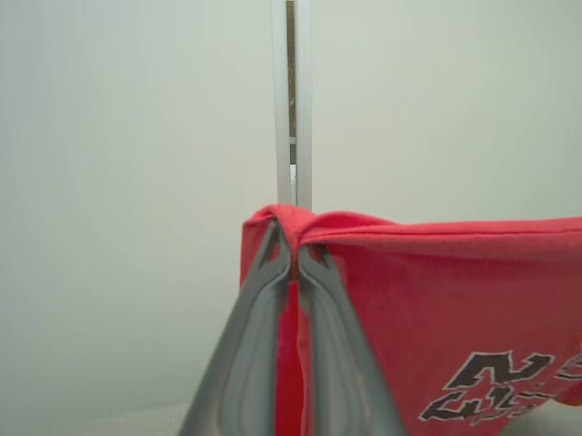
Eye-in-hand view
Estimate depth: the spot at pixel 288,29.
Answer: 62.7 cm
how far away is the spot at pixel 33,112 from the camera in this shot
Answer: 54.3 cm
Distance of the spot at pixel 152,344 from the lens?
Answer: 67.8 cm
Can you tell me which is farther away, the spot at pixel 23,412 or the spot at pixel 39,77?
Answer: the spot at pixel 23,412
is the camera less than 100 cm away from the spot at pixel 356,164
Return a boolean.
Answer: true
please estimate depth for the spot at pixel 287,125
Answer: 66.5 cm
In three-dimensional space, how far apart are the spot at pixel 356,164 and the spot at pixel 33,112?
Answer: 69.4 cm
